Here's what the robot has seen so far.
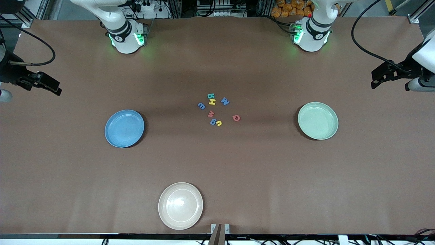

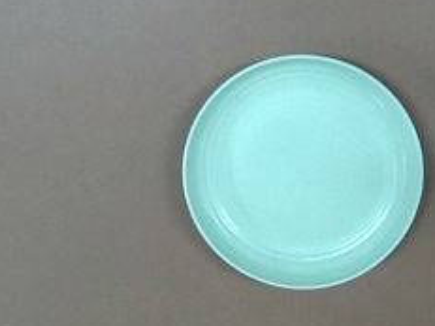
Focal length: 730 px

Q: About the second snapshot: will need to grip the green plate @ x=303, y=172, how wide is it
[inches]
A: 8.0 inches
